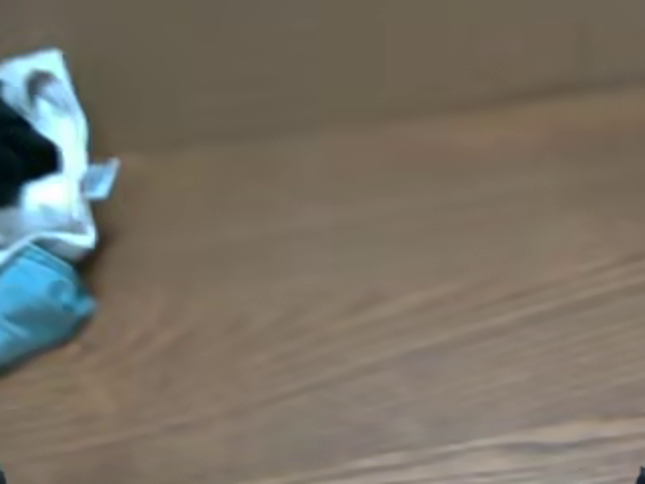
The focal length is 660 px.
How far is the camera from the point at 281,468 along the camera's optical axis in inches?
12.36

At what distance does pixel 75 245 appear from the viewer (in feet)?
1.298

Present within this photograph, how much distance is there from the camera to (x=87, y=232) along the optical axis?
0.406m

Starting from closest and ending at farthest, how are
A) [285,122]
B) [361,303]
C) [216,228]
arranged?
[361,303] < [216,228] < [285,122]

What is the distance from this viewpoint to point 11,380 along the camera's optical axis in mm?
374

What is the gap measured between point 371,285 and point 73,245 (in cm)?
18.7

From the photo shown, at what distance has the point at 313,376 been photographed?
0.363 metres

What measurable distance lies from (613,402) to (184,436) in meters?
0.222

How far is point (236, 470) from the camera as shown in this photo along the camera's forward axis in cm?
31.4

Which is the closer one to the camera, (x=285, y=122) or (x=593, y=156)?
(x=593, y=156)

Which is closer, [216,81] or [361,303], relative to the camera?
[361,303]

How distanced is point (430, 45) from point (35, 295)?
0.398 meters

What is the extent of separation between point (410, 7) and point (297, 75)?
0.370 ft

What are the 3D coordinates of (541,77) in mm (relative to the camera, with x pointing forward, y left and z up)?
(631, -210, 157)

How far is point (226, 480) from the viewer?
31.0 cm

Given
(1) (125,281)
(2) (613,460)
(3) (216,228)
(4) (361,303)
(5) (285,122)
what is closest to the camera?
(2) (613,460)

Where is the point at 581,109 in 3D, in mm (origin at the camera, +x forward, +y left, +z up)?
(621, -245, 125)

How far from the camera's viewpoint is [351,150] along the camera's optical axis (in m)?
0.579

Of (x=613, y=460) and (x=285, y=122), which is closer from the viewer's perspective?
(x=613, y=460)

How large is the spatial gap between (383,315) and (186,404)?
0.129 metres

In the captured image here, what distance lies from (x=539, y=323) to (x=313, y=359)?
135 mm

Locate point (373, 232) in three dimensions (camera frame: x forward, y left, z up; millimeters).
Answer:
(474, -37, 6)

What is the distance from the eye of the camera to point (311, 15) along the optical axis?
0.552m
